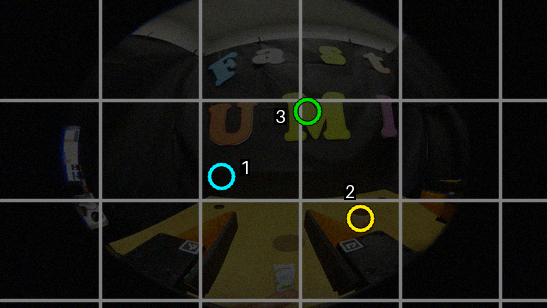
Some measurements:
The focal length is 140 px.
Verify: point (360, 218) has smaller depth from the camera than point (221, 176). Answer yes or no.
Yes

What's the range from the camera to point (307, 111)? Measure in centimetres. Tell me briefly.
I'd say 63.6 cm.

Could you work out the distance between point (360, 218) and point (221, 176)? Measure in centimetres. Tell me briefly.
Looks like 64.0 cm.

